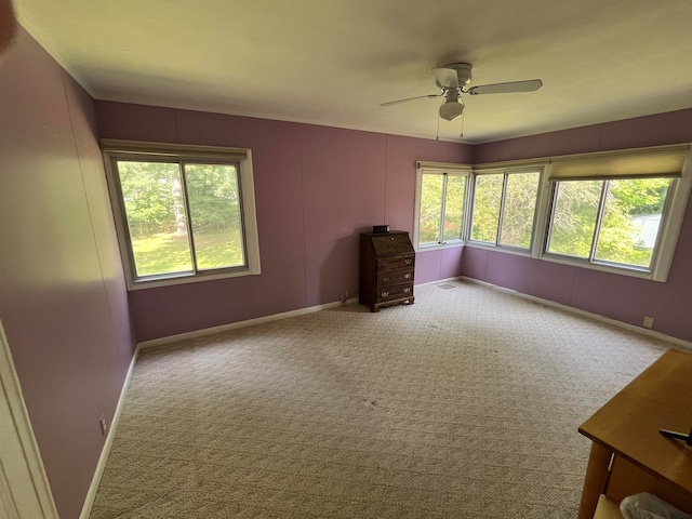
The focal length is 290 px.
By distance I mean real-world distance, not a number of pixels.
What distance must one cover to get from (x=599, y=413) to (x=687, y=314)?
3.18m

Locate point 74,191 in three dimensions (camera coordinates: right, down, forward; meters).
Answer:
(-1.71, -0.43, 1.80)

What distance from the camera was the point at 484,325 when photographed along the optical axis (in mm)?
3543

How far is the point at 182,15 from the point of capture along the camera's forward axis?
1.43m

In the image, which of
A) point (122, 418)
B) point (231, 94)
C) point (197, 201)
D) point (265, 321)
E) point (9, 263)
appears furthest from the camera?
point (265, 321)

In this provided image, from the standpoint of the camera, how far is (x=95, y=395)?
1.72m

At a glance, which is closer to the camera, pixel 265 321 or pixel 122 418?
pixel 122 418

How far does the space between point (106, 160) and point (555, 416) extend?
4225mm

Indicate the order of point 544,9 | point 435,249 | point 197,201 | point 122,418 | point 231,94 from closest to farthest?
1. point 544,9
2. point 122,418
3. point 231,94
4. point 197,201
5. point 435,249

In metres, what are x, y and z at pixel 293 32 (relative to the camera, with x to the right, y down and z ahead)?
(-0.29, -1.26, 1.59)

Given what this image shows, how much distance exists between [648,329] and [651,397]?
306 centimetres

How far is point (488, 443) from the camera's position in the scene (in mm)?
1860

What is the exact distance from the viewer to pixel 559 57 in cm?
187

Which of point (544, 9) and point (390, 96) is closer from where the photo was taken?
point (544, 9)

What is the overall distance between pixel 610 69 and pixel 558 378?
245 centimetres

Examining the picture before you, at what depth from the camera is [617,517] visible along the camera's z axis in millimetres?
1051

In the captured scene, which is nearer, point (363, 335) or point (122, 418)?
point (122, 418)

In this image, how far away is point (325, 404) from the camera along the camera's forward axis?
7.25ft

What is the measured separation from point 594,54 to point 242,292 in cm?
369

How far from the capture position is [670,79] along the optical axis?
2213 mm

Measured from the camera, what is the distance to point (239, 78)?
222 cm

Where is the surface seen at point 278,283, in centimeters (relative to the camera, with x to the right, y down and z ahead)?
(-87, 31, 365)

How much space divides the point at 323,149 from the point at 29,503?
11.7ft
